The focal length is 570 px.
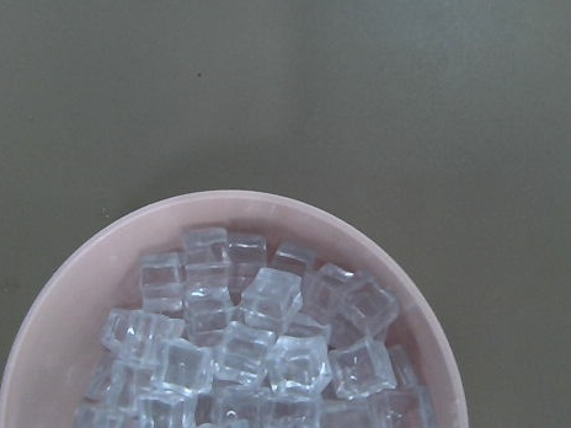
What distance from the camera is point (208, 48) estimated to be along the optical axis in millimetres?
369

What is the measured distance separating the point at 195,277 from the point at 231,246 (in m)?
0.024

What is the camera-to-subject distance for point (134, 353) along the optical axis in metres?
0.288

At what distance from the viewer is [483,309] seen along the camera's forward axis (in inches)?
12.57

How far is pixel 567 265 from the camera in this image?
1.030 ft

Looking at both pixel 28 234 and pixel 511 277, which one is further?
pixel 28 234

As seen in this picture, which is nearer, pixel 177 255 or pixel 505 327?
pixel 177 255

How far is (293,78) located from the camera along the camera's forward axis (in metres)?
0.356

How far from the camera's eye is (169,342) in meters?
0.282

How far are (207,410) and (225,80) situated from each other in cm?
20.0

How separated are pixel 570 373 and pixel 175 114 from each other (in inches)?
10.96

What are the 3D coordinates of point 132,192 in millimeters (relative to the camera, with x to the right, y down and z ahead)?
(-97, -14, 366)

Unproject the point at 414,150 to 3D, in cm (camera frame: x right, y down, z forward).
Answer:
(7.7, -3.8, 33.7)

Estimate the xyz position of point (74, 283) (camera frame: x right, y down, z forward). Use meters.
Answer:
(-0.098, 0.032, 0.271)

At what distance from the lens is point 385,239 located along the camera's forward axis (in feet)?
1.095

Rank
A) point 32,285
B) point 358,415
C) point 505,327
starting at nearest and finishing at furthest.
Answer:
1. point 358,415
2. point 505,327
3. point 32,285

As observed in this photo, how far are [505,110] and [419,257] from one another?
0.333 feet

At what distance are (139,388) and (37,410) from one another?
0.047m

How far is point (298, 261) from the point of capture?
11.38 inches

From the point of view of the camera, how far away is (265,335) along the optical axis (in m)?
0.277

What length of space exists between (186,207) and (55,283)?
6.7 cm

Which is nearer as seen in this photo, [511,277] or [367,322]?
[367,322]

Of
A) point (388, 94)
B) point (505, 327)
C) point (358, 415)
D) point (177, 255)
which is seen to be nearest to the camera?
point (358, 415)
